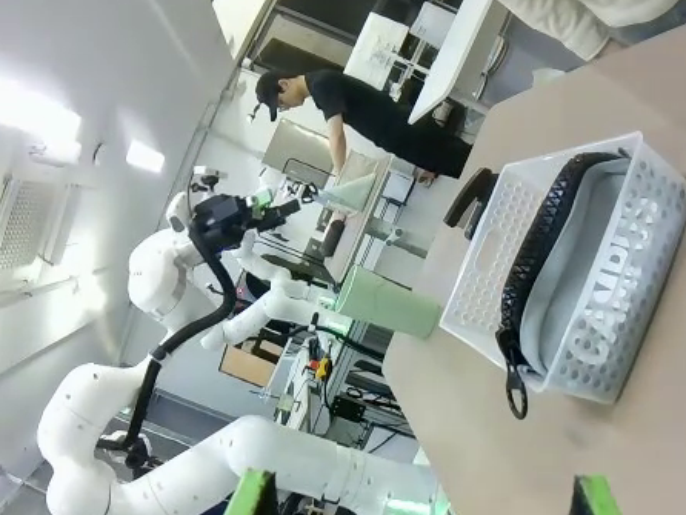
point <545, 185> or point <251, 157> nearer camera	point <545, 185>
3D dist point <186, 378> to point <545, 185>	15.5ft
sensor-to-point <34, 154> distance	9.4ft
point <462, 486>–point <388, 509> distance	1.3ft
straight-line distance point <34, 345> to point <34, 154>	5.0ft
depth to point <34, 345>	11.9ft
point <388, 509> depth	3.0ft
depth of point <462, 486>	1.9ft
